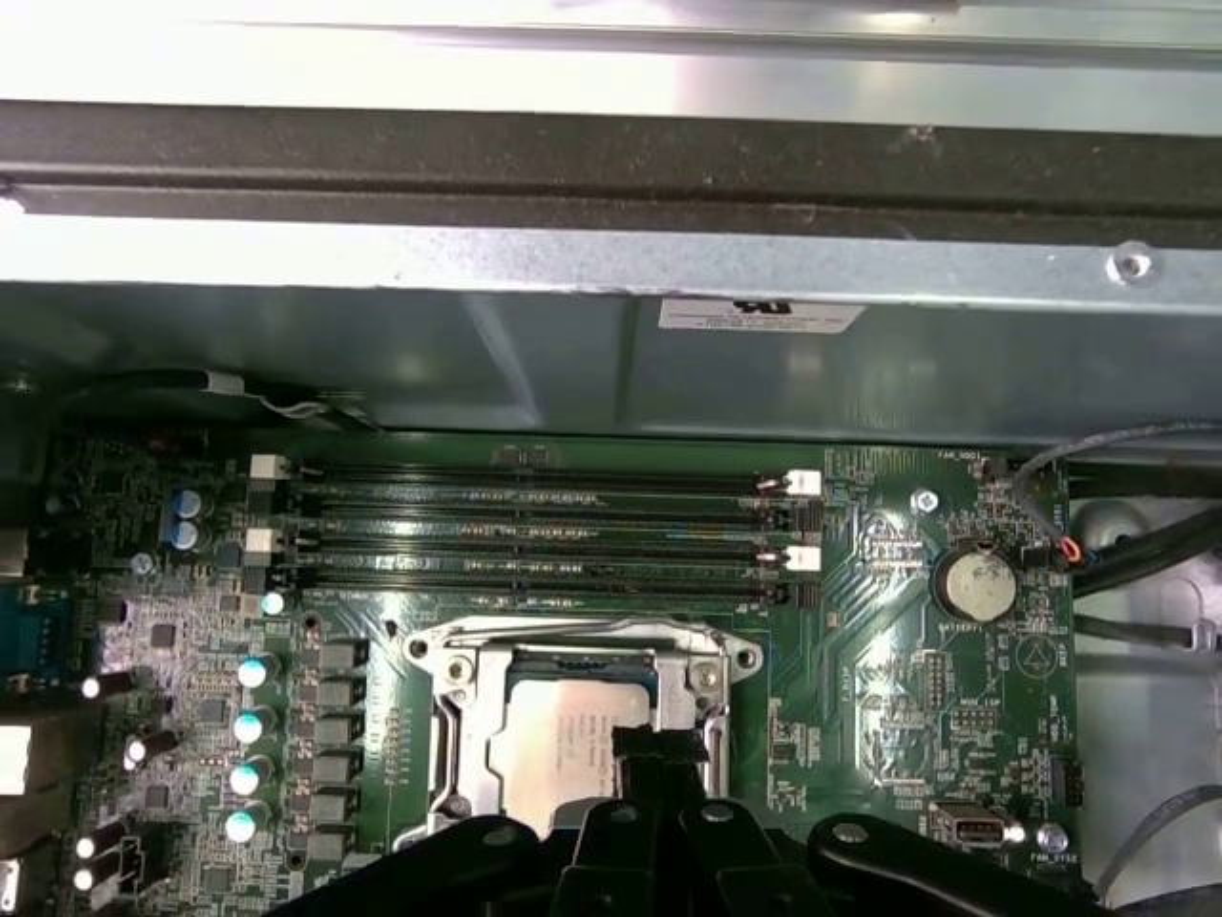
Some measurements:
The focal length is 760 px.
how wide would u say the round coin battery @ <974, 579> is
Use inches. Approx. 0.9 in.
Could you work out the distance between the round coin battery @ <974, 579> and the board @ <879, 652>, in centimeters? Approx. 3.4 cm.
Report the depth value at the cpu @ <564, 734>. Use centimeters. Approx. 20.7 cm.
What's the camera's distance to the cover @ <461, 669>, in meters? Approx. 0.211 m.
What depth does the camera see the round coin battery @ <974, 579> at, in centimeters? Approx. 21.4 cm.
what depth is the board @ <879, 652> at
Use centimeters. Approx. 21.7 cm.
